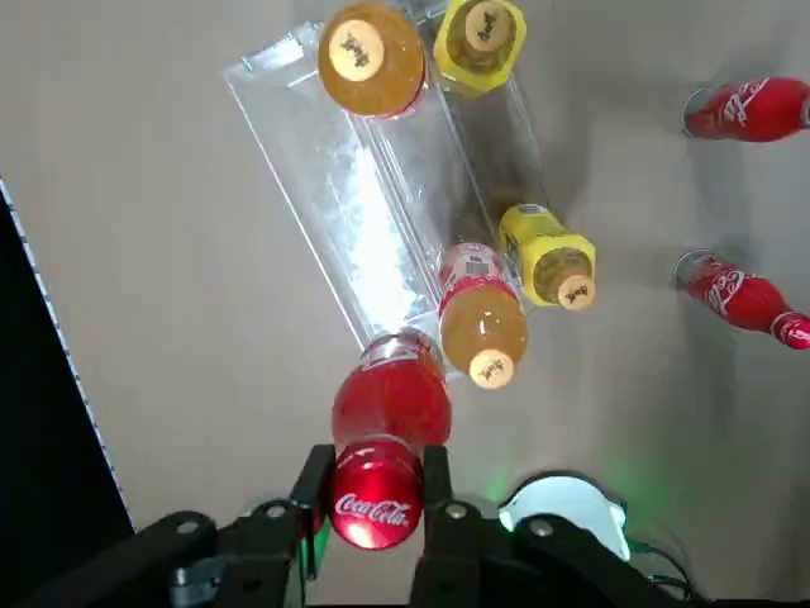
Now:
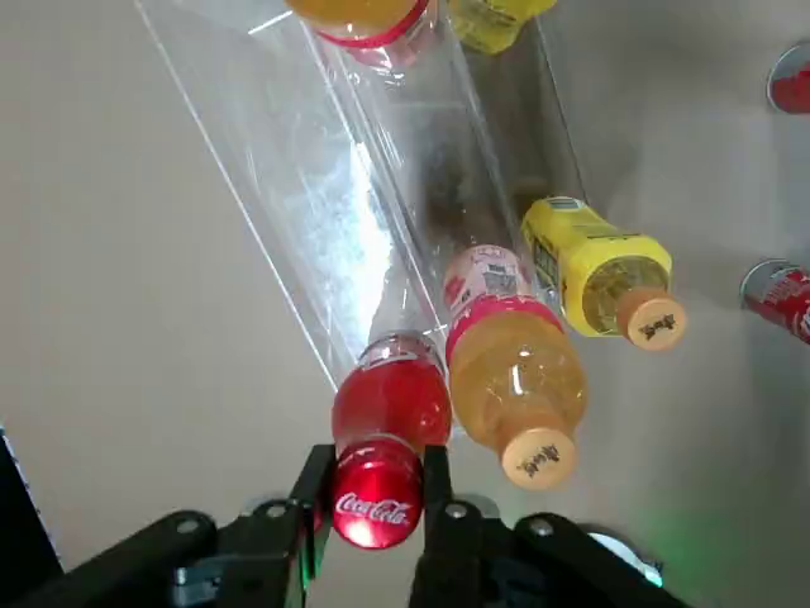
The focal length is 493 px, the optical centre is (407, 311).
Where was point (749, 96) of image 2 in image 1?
[669, 127]
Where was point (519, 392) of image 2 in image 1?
[483, 333]
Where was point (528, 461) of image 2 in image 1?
[485, 370]
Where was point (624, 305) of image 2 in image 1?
[558, 282]
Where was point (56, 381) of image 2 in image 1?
[135, 359]
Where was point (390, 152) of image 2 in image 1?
[398, 176]
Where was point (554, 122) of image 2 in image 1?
[523, 148]
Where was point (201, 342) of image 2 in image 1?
[252, 324]
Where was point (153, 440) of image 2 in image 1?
[211, 405]
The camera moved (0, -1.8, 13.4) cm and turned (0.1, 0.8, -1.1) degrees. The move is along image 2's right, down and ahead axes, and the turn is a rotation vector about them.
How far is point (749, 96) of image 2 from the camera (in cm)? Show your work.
In image 1: (669, 127)
Lens distortion: small
Corrected for the turn = (669, 127) rotated by (-0.1, -0.8, 1.1) degrees = (664, 134)
Disparity in x = 664 - 749 = -85 px
Pixels from centre = 664 - 407 = 257 px
Depth = (focal length * move right - pixels from centre * move ahead) / disparity = (493 * 0 - 257 * 13.4) / (-85) = (0 - 3443.8) / (-85) = -3443.8 / (-85) = 40.5 cm
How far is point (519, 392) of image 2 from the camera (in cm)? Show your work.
In image 1: (483, 333)
Lens distortion: small
Corrected for the turn = (483, 333) rotated by (-0.1, -0.8, 1.1) degrees = (476, 335)
Disparity in y = 335 - 392 = -57 px
Pixels from centre = 335 - 311 = 24 px
Depth = (focal length * move down - pixels from centre * move ahead) / disparity = (493 * (-1.8) - 24 * 13.4) / (-57) = (-887.4 - 321.6) / (-57) = -1209 / (-57) = 21.2 cm
